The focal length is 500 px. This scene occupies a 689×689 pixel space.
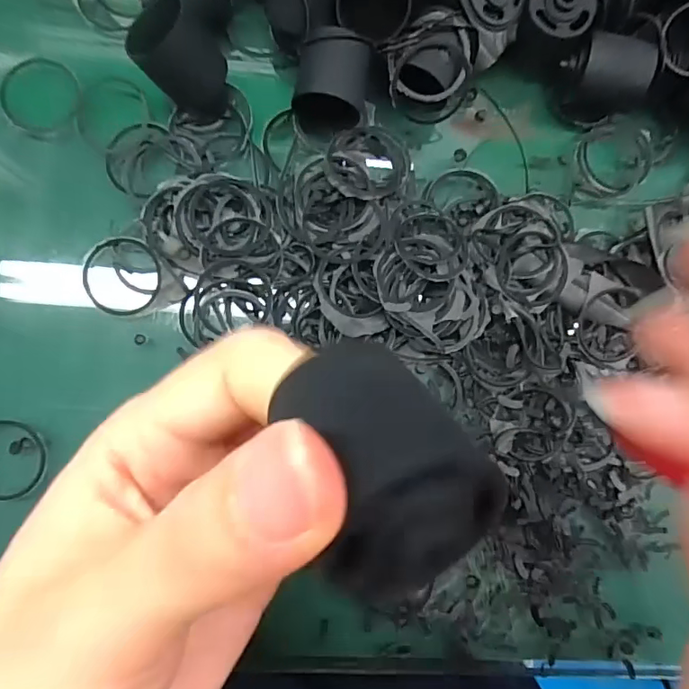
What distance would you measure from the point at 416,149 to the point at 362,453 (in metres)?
0.146

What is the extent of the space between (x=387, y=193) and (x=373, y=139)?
2.8 centimetres

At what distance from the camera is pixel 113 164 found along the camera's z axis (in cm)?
22.5

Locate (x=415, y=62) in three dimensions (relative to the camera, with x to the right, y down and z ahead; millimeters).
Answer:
(30, -118, 211)

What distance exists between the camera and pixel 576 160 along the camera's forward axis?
0.800ft

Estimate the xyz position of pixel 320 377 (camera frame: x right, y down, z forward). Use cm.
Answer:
(-1.1, 1.5, 22.9)

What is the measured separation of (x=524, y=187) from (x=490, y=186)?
1.7 centimetres

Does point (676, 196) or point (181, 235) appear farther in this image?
point (676, 196)

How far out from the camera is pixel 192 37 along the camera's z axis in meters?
0.202

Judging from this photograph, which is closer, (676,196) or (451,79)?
(451,79)

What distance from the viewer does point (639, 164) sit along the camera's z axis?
0.812 feet

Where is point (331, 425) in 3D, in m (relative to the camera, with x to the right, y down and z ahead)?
(-0.006, 0.037, 0.231)

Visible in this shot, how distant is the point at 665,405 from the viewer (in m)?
0.080

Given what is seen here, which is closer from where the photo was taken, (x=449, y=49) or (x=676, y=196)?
(x=449, y=49)

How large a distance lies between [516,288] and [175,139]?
0.551 ft

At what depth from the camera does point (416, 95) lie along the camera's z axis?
0.712 ft

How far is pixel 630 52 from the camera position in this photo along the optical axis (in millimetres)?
217

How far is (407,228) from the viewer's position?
22.7 cm

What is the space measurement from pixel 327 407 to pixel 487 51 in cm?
17.1

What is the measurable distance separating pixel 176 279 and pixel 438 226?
122mm

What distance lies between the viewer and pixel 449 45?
0.698 feet
